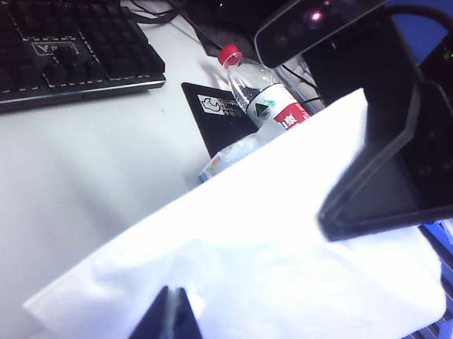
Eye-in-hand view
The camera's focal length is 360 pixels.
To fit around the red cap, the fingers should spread 30 millimetres.
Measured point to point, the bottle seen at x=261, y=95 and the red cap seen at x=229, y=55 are 80 millimetres apart.
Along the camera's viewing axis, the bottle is 468 millimetres out.
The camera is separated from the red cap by 502 millimetres.
